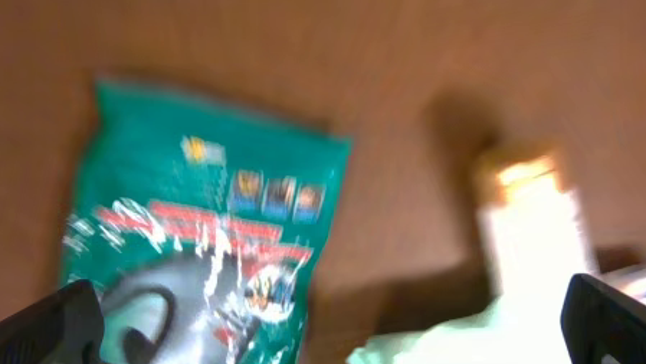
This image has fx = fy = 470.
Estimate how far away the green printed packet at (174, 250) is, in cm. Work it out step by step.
Real span ≈ 12.2 cm
Endpoints: (68, 227), (308, 281)
Span in the image = √((308 − 68)² + (281 − 227)²) = 246 px
Distance = focal length × real span / span in the image = 470 × 12.2 / 246 = 23.3 cm
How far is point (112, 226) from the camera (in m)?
0.228
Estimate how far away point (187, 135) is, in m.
0.225
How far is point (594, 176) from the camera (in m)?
0.301
